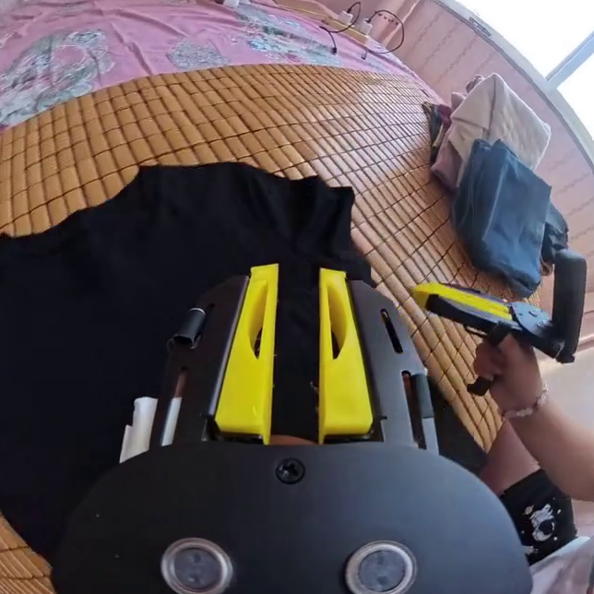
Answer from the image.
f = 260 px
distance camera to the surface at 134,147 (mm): 264
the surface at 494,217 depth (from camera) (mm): 388
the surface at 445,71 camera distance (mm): 953
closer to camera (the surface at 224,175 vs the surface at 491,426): surface at 224,175
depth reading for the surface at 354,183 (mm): 389
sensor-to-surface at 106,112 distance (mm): 258
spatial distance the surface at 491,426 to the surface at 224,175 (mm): 594
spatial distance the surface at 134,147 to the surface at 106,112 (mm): 101
